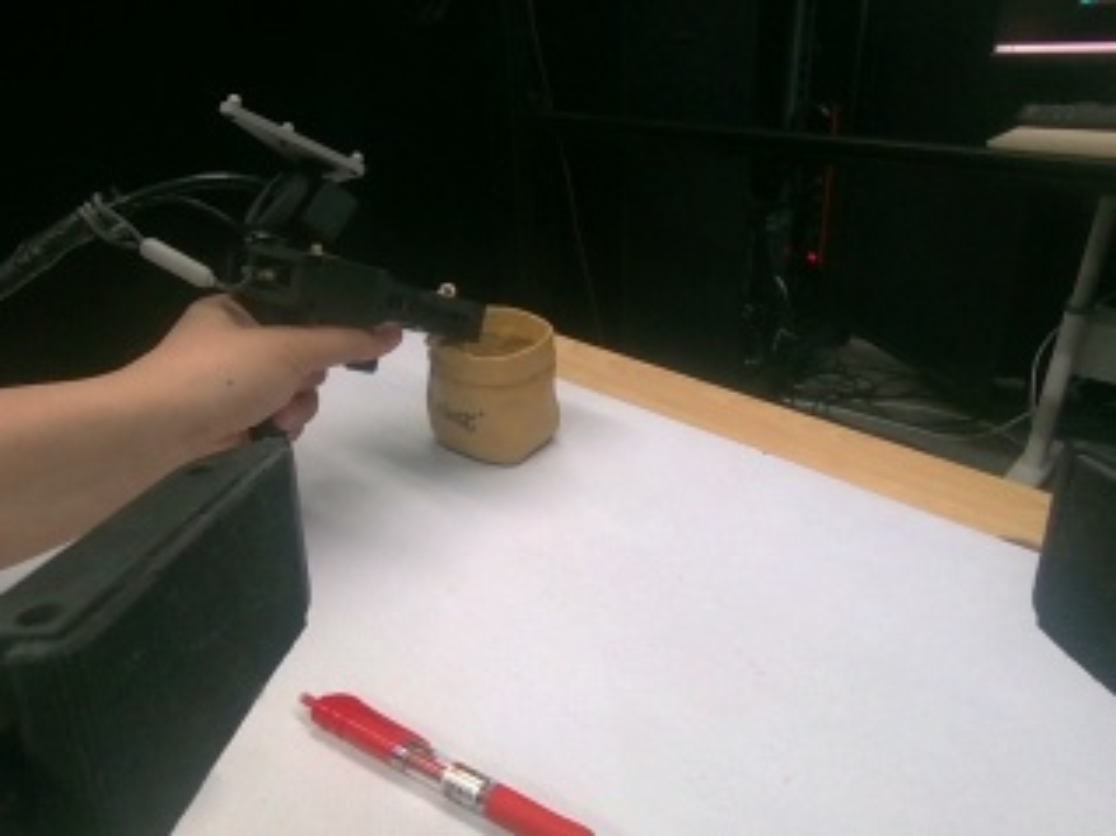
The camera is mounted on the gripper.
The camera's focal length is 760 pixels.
Would you say the small tan sack-shaped pen holder at (495,400) is wider than 100 mm? Answer yes or no.
no

